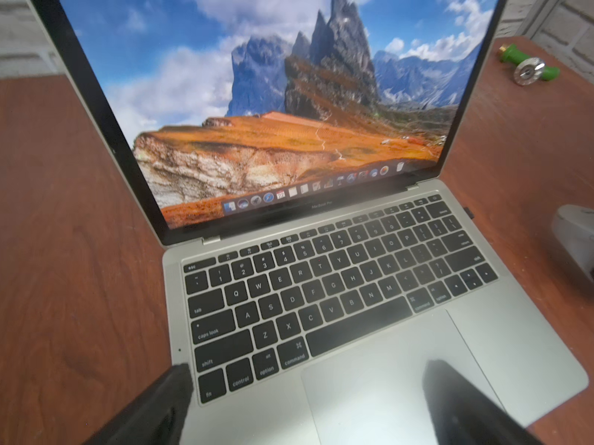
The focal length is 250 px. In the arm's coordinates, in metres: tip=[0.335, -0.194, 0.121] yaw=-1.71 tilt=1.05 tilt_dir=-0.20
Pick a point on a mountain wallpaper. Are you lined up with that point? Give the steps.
Mountain wallpaper: at (257, 99)
Where the gripper would land if lowered straight down: (297, 386)
Offset right in the picture ≈ -0.037 m
Offset up in the picture ≈ 0.156 m
Picture right, in the arm's axes = (cos(yaw), sin(yaw)) = (cos(-1.71), sin(-1.71)) = (-0.139, -0.990)
Picture up, in the arm's axes = (-sin(yaw), cos(yaw)) = (0.990, -0.139)
Move = offset right × picture right + offset up × picture up = -0.037 × (-0.139, -0.990) + 0.156 × (0.990, -0.139) = (0.160, 0.015) m
New position = tip + move = (0.335, -0.194) + (0.160, 0.015) = (0.495, -0.179) m
Distance to move = √(0.160² + 0.015²) = 0.161 m
Lined up (within 0.02 m)? 0.161 ≥ 0.02, so no
